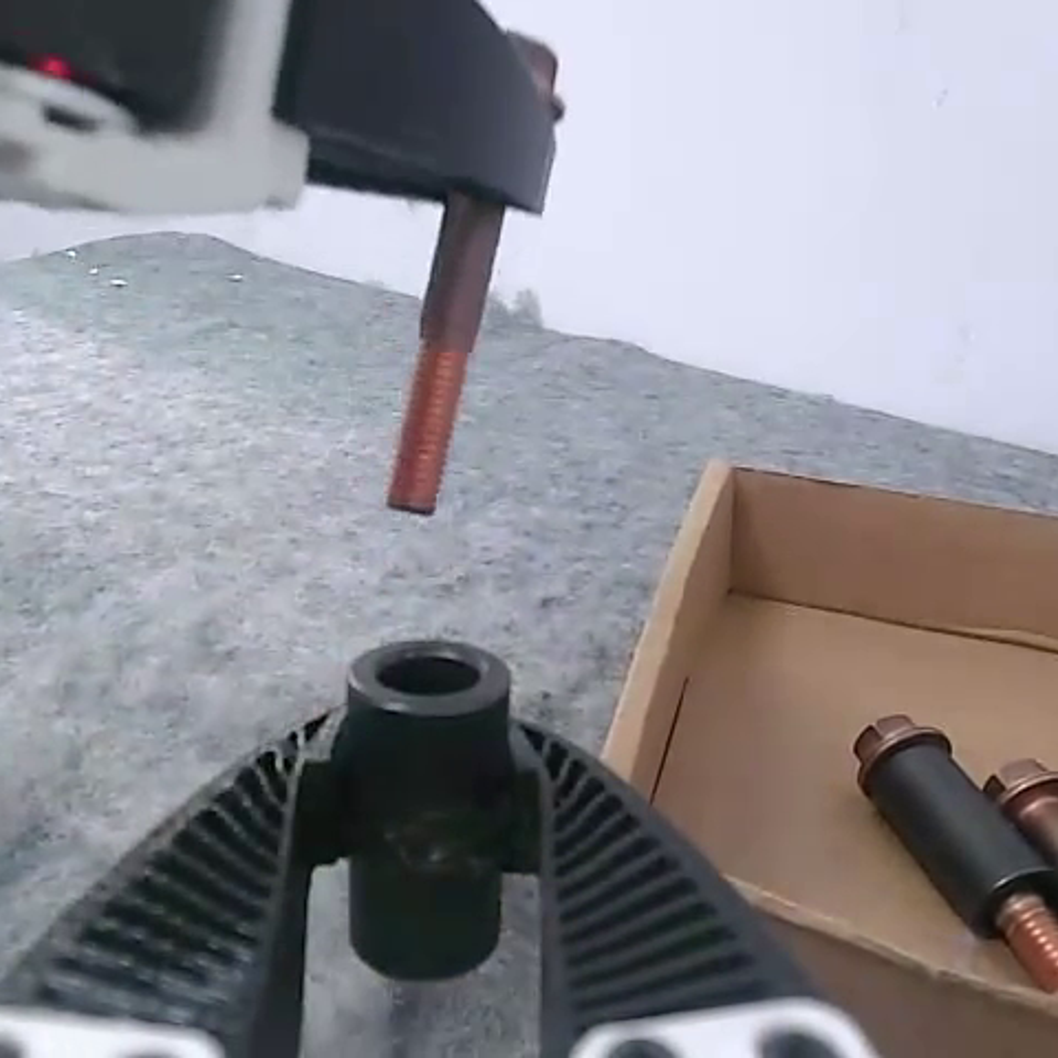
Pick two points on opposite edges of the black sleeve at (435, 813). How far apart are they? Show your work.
Physical span ~ 3.8 cm
Endpoints: (424, 639), (447, 978)
Span in the image = sqrt((447 - 424)**2 + (978 - 639)**2) = 340 px
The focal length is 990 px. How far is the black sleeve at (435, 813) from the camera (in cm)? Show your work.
Distance from the camera = focal length * physical span / span in the image = 990 * 3.8 / 340 = 11.1 cm
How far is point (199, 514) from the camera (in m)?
0.333
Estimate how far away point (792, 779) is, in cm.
22.9
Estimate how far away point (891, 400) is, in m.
0.453
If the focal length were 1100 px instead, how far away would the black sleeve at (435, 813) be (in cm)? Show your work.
Distance from the camera = focal length * physical span / span in the image = 1100 * 3.8 / 340 = 12.3 cm
